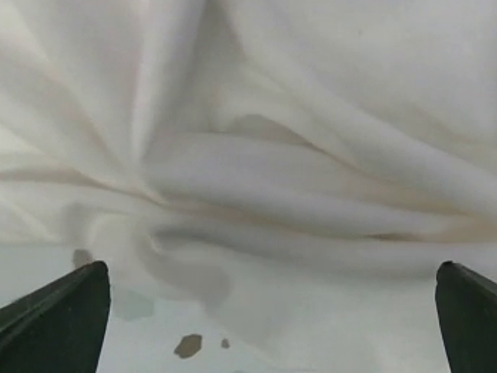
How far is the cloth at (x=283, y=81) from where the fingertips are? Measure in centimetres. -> 6.0
